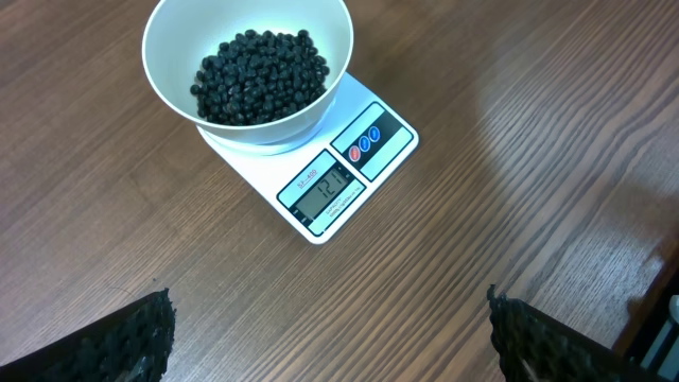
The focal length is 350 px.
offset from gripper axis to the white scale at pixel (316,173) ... 0.023 m left, 0.056 m down
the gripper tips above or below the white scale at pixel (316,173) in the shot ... below
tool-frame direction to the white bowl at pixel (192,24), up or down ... up
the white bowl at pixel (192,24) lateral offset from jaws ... 0.135 m left
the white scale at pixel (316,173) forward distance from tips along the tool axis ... 0.230 m
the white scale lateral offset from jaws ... 0.023 m left
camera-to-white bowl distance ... 0.311 m
